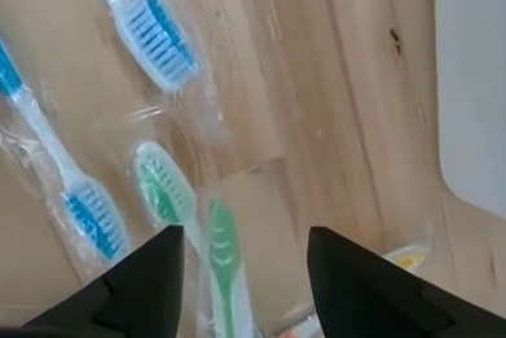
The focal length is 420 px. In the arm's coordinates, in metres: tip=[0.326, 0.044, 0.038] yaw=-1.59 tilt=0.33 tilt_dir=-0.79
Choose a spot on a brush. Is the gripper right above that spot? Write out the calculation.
Brush: pixel (153, 38)
Where the gripper would land: (204, 205)
Offset right in the image ≈ -0.020 m
Offset up in the image ≈ 0.058 m
Image right, in the arm's axes = (cos(yaw), sin(yaw)) = (cos(-1.59), sin(-1.59)) = (-0.019, -1.000)
Image up, in the arm's axes = (-sin(yaw), cos(yaw)) = (1.000, -0.019)
Move = offset right × image right + offset up × image up = -0.020 × (-0.019, -1.000) + 0.058 × (1.000, -0.019) = (0.058, 0.019) m
Target = tip + move = (0.326, 0.044) + (0.058, 0.019) = (0.384, 0.063) m
Length of the move = √(0.058² + 0.019²) = 0.061 m
Lined up (within 0.02 m)? 0.061 ≥ 0.02, so no
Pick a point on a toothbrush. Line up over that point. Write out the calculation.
Toothbrush: pixel (91, 207)
Where the gripper would land: (204, 205)
Offset right in the image ≈ -0.041 m
Offset up in the image ≈ 0.003 m
Image right, in the arm's axes = (cos(yaw), sin(yaw)) = (cos(-1.59), sin(-1.59)) = (-0.019, -1.000)
Image up, in the arm's axes = (-sin(yaw), cos(yaw)) = (1.000, -0.019)
Move = offset right × image right + offset up × image up = -0.041 × (-0.019, -1.000) + 0.003 × (1.000, -0.019) = (0.004, 0.041) m
Target = tip + move = (0.326, 0.044) + (0.004, 0.041) = (0.330, 0.085) m
Length of the move = √(0.004² + 0.041²) = 0.041 m
Lined up to begin with (within 0.02 m)? 0.041 ≥ 0.02, so no
